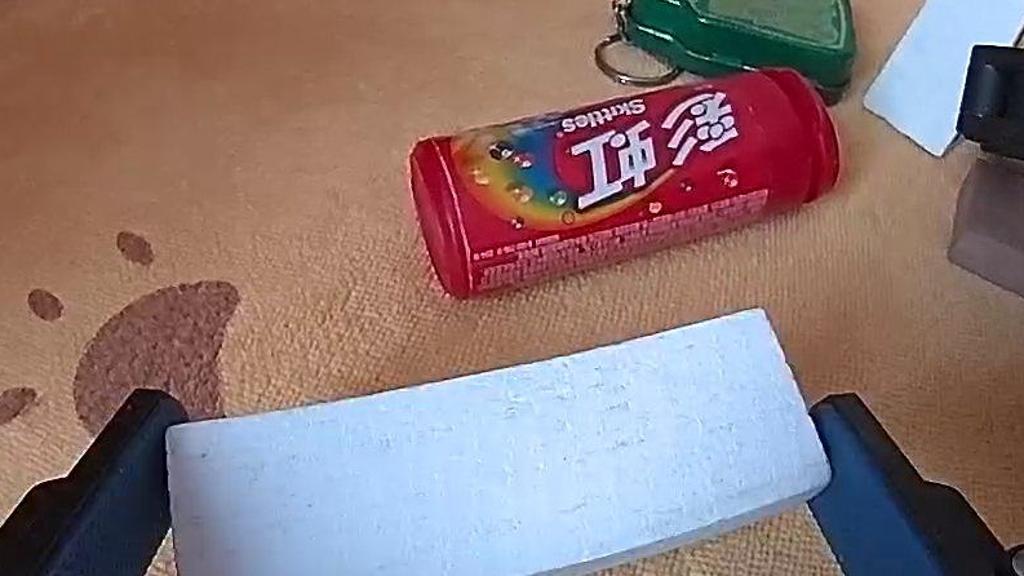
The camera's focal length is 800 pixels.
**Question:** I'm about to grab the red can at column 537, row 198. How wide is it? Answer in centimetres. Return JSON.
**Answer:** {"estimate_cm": 3.1}

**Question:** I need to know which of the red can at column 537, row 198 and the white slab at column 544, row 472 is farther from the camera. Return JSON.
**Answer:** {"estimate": "red can"}

